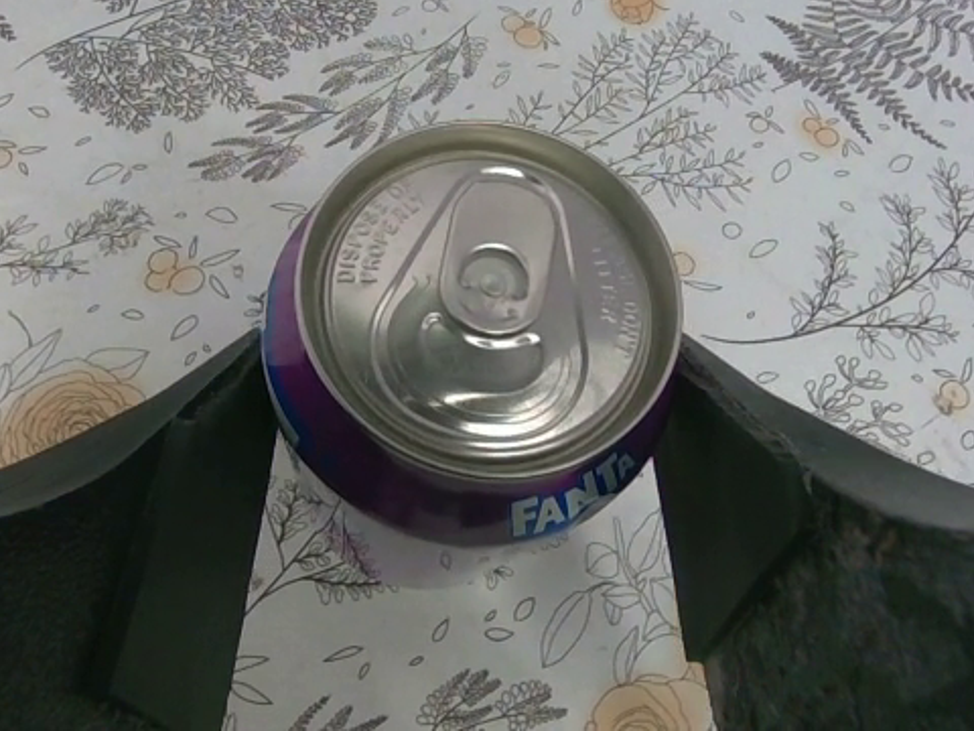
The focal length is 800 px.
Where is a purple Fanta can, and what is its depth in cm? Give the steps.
Position in the image: (473, 329)
Edges: (399, 137), (549, 536)
Size in the image = √((549 − 399)² + (536 − 137)²) = 426 px
Actual size ≈ 6.5 cm
Distance from the camera = focal length × actual size / size in the image = 800 × 6.5 / 426 = 12.2 cm
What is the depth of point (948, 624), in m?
0.058
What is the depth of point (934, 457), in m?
0.227
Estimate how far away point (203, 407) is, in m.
0.113
